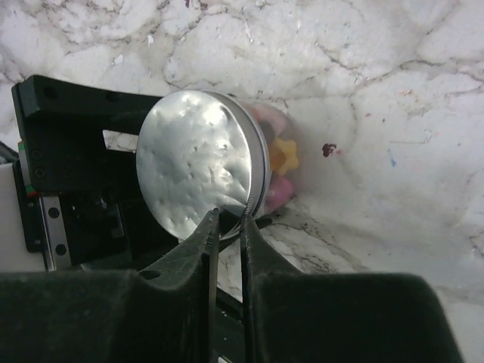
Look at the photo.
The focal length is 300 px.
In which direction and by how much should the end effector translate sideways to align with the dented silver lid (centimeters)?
The left-right offset of the dented silver lid with respect to the end effector is 1.6 centimeters to the left.
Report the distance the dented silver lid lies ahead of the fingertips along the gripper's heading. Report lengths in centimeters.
Looking down the gripper's axis, the fingertips are behind the dented silver lid by 2.8 centimeters.
